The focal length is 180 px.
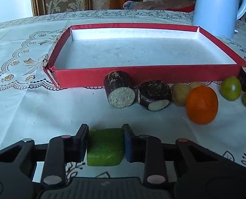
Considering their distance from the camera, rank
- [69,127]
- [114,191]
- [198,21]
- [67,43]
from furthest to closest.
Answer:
[198,21] → [67,43] → [69,127] → [114,191]

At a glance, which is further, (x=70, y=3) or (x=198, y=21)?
(x=70, y=3)

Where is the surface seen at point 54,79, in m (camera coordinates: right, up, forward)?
(-0.088, 0.026, 0.215)

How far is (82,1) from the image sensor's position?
3.221ft

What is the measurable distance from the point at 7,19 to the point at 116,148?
95.6cm

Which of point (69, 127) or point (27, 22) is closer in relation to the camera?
point (69, 127)

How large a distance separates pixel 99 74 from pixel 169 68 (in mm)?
92

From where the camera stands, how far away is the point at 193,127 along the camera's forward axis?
7.33 inches

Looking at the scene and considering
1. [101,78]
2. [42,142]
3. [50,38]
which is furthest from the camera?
[50,38]

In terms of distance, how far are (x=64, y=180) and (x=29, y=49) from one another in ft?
1.19

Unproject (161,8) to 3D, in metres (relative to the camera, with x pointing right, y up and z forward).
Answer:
(0.283, 0.635, 1.110)

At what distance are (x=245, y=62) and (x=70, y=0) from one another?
1.00 meters

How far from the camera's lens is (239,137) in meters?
0.17

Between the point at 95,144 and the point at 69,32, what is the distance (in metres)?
0.28

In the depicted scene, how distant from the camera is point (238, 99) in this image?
22.7cm

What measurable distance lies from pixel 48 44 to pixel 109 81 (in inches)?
9.22

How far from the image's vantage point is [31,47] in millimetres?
348

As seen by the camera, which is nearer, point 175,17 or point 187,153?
point 187,153

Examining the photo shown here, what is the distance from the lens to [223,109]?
210 millimetres

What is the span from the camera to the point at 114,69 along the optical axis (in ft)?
0.71

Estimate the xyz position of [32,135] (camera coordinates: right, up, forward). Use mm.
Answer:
(-94, -40, 165)

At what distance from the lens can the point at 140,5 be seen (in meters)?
1.12

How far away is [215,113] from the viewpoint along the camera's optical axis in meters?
0.18
